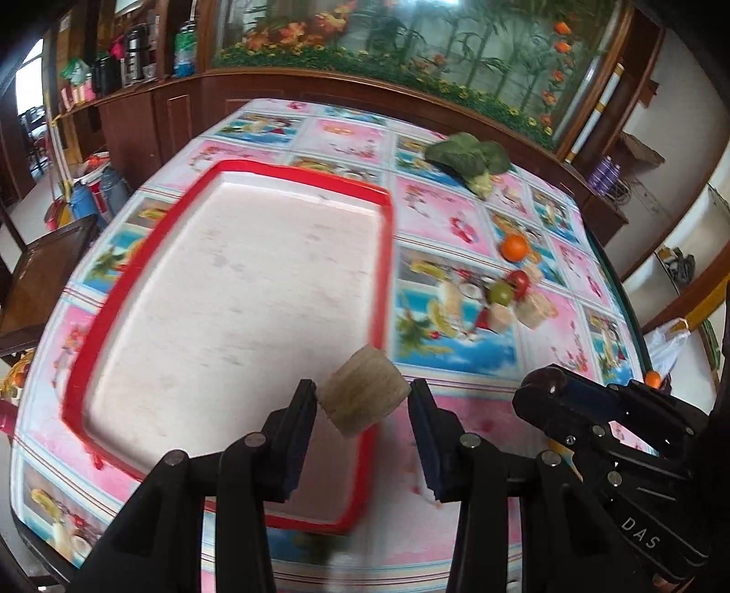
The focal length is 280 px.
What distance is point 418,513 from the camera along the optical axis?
5.71 inches

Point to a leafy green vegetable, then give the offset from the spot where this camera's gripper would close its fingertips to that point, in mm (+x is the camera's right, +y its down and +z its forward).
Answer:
(470, 157), offset (166, -272, 223)

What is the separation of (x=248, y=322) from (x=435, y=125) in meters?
1.235

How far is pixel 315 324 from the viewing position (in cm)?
20.1

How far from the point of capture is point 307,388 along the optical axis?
0.348 feet

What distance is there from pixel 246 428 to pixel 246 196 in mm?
231

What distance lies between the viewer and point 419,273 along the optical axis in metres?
0.258

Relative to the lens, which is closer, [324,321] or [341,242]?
[324,321]

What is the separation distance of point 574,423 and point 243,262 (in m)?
0.253

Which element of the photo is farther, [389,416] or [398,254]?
[398,254]

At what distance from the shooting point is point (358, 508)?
119mm

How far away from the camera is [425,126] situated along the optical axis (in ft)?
3.321

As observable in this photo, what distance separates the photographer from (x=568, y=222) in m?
0.455

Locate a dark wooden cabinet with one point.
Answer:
(151, 114)

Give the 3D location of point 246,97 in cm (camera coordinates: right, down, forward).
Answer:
(-51.0, -96.4, 89.0)

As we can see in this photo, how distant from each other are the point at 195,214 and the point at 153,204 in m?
0.058

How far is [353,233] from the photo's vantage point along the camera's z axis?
26.3 cm

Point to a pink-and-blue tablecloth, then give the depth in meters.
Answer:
(437, 208), 0.330 meters

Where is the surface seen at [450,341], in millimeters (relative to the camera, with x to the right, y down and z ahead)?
(74, 23, 224)

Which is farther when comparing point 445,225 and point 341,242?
point 445,225

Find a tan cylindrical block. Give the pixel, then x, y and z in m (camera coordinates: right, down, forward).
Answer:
(363, 396), at (0.001, 0.031, 0.104)
